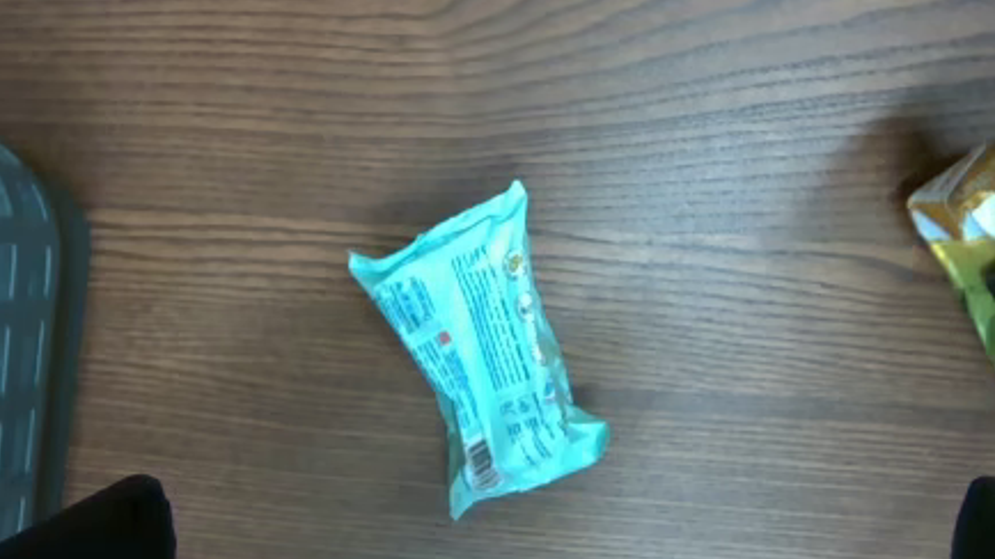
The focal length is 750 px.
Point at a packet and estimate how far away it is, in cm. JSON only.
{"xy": [450, 289], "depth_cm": 31.5}
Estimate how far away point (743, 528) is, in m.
0.343
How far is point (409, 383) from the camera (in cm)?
34.6
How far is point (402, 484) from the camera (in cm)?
34.6
